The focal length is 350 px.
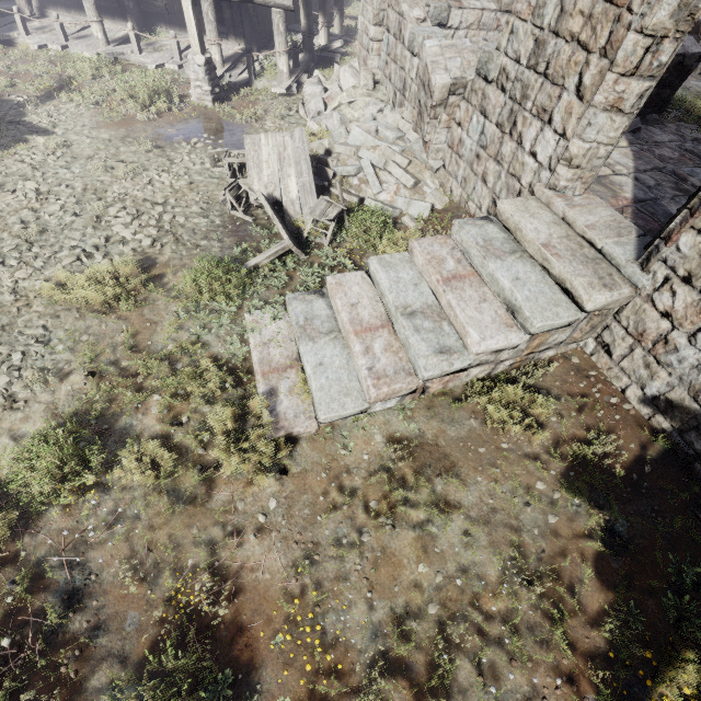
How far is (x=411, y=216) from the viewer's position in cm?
798

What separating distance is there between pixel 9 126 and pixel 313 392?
11.5m

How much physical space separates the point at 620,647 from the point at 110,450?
623cm

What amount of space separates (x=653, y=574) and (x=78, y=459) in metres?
6.82

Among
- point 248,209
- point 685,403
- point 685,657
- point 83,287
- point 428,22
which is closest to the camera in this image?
point 685,657

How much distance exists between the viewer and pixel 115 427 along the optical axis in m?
4.77

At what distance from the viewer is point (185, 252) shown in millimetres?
6910

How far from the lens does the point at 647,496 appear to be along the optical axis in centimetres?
437

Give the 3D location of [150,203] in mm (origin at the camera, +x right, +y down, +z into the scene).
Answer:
(-4402, -3244, 7719)

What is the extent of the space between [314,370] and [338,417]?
780 mm

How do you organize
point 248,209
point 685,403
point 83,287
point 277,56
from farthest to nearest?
1. point 277,56
2. point 248,209
3. point 83,287
4. point 685,403

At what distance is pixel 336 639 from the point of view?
3.90 m

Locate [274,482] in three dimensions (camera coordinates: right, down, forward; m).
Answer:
(-1.03, 1.79, 4.75)

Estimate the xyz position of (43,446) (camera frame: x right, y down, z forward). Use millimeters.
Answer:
(-3725, 1162, 4250)

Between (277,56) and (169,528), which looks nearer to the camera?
(169,528)

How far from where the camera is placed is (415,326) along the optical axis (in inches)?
202

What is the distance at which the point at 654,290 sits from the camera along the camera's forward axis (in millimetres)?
4523

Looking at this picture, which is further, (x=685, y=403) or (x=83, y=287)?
(x=83, y=287)

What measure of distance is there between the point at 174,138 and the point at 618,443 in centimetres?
1209

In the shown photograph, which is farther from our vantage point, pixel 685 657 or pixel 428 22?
pixel 428 22

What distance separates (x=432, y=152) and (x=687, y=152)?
520 centimetres

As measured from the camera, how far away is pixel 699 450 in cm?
436

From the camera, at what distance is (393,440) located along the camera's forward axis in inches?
196
